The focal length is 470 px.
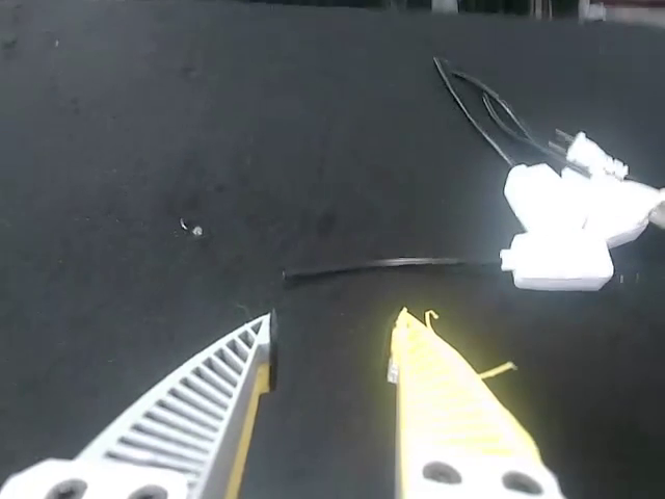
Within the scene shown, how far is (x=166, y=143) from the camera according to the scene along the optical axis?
0.35m

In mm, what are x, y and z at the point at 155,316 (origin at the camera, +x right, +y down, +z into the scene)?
(-98, 44, 280)

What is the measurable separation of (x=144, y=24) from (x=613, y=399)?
46.3cm

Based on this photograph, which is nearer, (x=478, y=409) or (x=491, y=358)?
(x=478, y=409)

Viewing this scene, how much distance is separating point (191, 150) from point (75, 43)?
0.19 metres

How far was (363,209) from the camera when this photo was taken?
0.31 metres

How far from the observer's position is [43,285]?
0.30 meters

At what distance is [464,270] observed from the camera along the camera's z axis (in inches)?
11.14

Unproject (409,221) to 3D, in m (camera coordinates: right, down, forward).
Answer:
(0.057, -0.013, 0.303)

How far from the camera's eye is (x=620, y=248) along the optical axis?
0.28 m

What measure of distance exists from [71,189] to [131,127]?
0.07 meters

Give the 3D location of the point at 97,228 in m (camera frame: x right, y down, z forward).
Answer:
(-0.149, -0.010, 0.316)

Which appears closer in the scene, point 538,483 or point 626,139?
point 538,483

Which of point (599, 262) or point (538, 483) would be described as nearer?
point (538, 483)

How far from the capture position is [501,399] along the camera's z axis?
244mm

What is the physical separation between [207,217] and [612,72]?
1.056 ft

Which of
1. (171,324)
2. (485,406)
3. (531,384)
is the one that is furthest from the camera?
(171,324)

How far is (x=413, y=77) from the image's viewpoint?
37.4cm

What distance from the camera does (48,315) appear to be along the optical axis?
28.6 centimetres

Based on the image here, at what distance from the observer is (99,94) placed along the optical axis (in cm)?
38.7

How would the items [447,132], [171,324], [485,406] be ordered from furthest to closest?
[447,132], [171,324], [485,406]

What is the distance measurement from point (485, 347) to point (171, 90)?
0.999ft

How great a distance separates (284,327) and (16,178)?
0.765 ft
